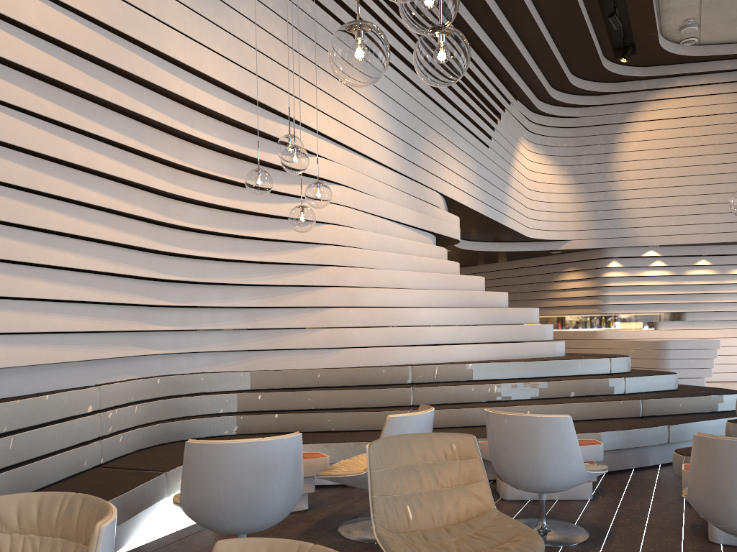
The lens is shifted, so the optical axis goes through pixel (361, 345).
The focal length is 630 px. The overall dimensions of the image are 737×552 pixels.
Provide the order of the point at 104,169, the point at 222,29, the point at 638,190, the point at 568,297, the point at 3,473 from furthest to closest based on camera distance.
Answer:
1. the point at 568,297
2. the point at 638,190
3. the point at 222,29
4. the point at 104,169
5. the point at 3,473

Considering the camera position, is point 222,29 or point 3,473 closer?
point 3,473

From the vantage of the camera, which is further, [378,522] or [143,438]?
[143,438]

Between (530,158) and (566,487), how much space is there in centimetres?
953

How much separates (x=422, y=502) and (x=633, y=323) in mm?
11817

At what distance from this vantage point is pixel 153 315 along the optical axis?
182 inches

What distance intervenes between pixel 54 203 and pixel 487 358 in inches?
162

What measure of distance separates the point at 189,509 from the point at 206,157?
251 cm

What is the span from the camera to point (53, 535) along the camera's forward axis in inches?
76.6

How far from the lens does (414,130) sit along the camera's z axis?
702 cm

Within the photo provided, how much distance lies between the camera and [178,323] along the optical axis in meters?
4.85

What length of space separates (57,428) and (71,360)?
41cm

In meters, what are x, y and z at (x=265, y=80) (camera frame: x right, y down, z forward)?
(-0.69, -1.92, 4.61)

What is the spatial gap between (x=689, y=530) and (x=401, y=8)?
3.48 meters

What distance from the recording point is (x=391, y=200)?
6.50m

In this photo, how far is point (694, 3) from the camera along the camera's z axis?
9737mm

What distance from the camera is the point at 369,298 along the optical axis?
5.75 meters

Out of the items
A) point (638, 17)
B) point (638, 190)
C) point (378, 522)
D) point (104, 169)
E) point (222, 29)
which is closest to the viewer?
point (378, 522)

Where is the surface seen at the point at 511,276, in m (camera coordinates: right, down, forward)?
(3.45, -1.57, 14.55)

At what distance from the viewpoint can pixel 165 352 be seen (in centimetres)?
484

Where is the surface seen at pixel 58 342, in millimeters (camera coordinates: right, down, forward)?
(-1753, -12, 3678)

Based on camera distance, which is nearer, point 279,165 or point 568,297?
point 279,165

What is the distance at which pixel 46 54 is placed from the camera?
311 centimetres
